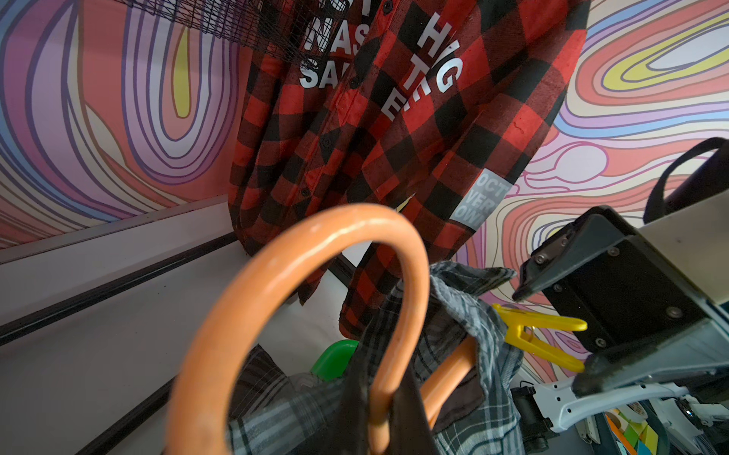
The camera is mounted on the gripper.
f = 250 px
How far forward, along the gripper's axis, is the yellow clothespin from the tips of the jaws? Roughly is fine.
2 inches.

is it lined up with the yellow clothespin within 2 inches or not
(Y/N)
N.

